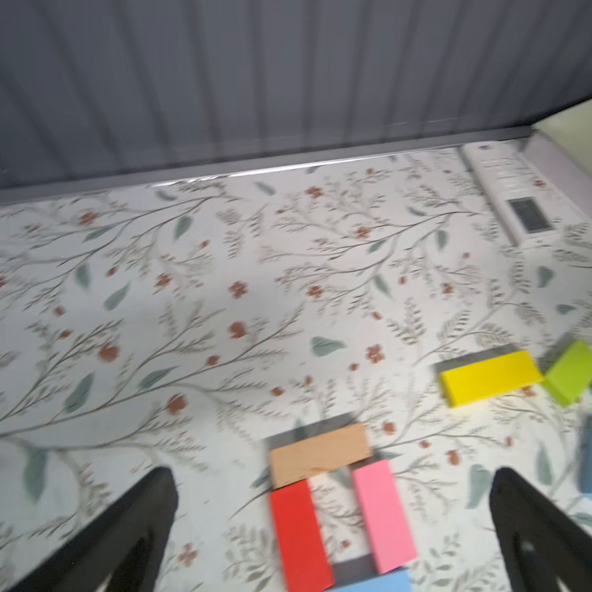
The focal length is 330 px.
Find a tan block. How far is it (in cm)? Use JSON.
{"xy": [316, 455], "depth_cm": 24.8}
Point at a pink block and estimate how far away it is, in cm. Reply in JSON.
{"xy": [382, 508], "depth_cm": 23.5}
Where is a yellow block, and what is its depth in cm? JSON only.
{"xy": [494, 377], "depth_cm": 29.3}
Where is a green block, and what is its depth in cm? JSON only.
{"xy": [576, 368], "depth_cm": 30.5}
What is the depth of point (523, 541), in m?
0.080
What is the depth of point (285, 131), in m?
0.423
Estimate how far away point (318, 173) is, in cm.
40.7
